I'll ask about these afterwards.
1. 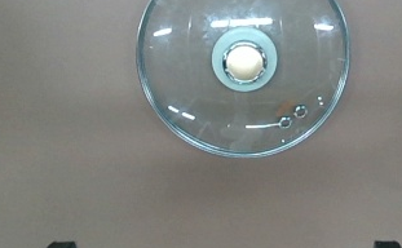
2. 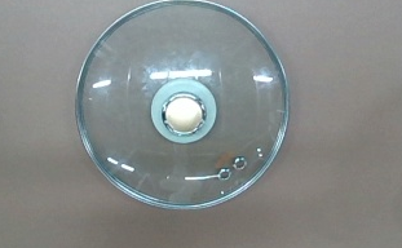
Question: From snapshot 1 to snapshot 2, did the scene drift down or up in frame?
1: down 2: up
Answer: 1

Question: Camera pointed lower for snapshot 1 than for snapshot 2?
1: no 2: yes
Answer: 2

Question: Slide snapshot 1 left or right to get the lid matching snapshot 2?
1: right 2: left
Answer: 2

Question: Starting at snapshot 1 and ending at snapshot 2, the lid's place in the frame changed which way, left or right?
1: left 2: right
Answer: 1

